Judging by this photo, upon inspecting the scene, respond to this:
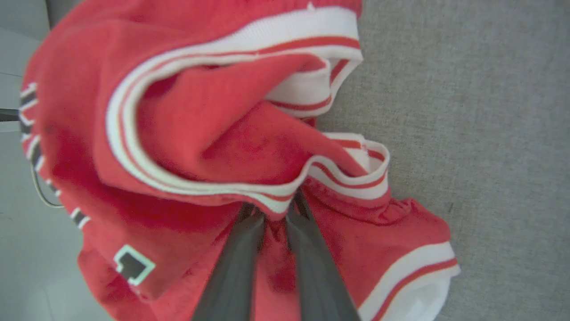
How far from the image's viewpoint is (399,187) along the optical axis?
12.1 centimetres

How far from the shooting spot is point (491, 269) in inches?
4.58

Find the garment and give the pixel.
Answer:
(200, 133)

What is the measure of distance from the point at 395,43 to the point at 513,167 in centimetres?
9.1

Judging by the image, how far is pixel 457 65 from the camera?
112 millimetres

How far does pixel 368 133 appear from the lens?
12.0 cm

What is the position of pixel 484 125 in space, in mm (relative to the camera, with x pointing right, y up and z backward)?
(106, 16, -111)

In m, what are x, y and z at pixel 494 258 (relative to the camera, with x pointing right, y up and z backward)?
(0.117, -0.057, -0.115)

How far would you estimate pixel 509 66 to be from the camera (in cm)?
10.7

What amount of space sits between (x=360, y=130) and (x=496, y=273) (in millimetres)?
111

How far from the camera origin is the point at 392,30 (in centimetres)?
11.6

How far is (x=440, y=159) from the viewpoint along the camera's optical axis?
0.380ft

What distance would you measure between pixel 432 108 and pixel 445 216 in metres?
0.059

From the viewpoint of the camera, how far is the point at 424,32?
11.4cm
